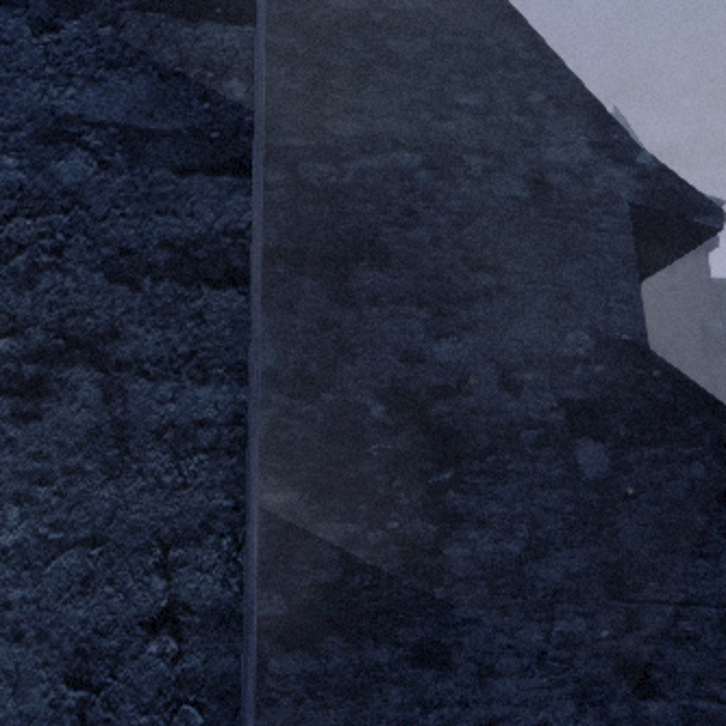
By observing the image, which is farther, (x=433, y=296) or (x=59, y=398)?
(x=433, y=296)

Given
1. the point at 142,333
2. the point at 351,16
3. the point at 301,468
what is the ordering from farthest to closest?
the point at 351,16 > the point at 301,468 > the point at 142,333

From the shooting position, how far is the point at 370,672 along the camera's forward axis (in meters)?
3.76

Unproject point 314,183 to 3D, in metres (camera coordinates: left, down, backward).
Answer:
(0.30, -1.15, -4.31)

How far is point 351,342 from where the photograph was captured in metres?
4.11

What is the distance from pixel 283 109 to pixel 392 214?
1.00 meters

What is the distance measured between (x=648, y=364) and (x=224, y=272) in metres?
3.17

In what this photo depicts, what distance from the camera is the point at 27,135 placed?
159 centimetres

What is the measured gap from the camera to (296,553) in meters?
3.84

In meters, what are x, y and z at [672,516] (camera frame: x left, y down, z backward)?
(-1.71, 0.82, -3.85)

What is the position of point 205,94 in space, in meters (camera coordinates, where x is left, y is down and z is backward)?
(0.39, -0.67, -1.67)

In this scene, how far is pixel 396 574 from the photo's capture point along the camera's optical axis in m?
3.87

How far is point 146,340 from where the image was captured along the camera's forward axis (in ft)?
5.02

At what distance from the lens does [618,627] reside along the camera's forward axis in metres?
3.94

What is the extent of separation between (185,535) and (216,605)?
147mm

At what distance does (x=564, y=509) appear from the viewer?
4044 mm

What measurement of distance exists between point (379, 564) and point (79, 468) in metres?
2.64

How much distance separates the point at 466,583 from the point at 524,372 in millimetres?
1239

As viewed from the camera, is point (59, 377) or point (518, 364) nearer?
point (59, 377)

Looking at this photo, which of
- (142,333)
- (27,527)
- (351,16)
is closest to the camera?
(27,527)

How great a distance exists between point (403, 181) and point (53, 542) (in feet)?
11.3

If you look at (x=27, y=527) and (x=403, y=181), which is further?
(x=403, y=181)

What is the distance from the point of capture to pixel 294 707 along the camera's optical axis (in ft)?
12.1
